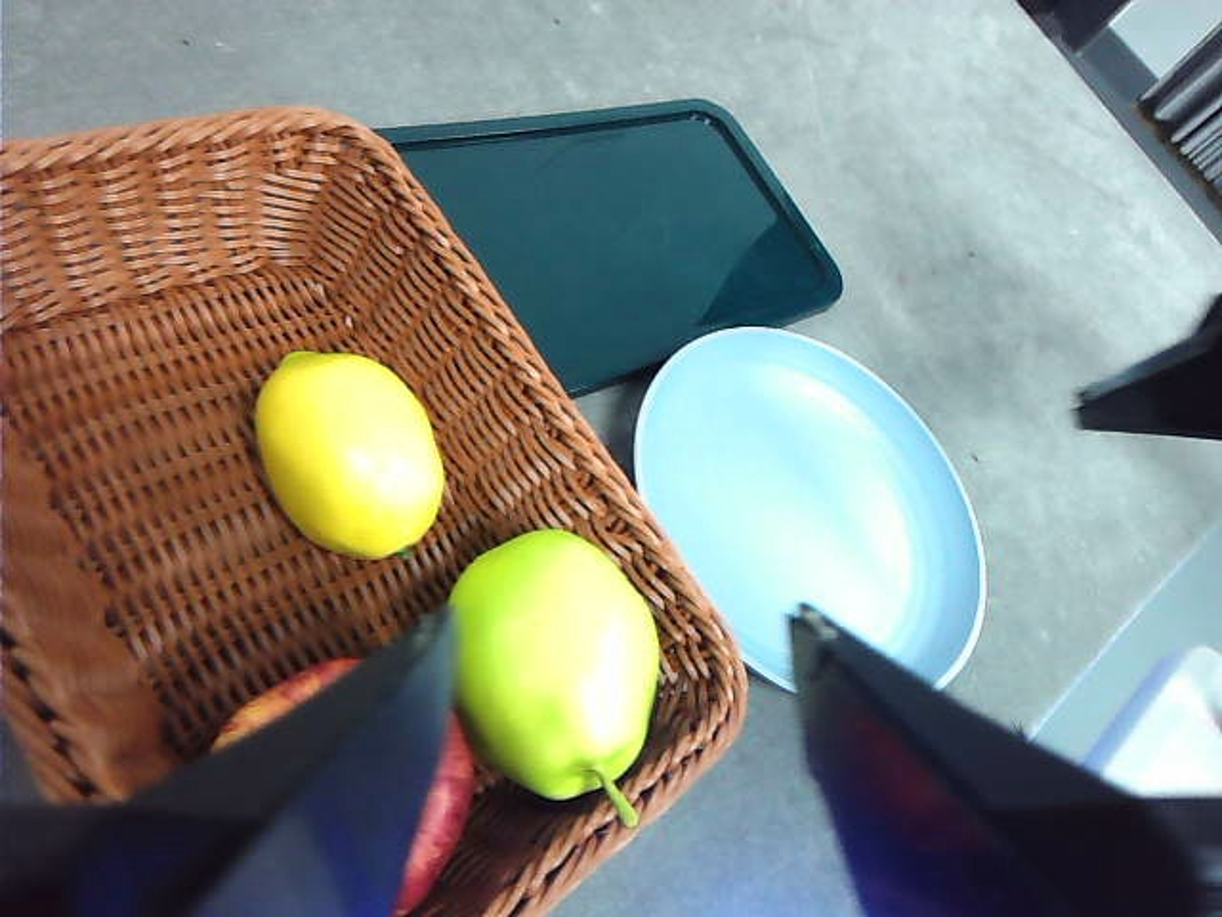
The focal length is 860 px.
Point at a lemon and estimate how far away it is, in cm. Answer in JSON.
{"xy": [348, 455], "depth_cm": 28.7}
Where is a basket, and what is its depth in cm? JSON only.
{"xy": [136, 211], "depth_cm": 32.1}
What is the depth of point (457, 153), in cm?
45.4
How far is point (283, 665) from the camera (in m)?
0.30
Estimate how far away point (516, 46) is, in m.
0.52
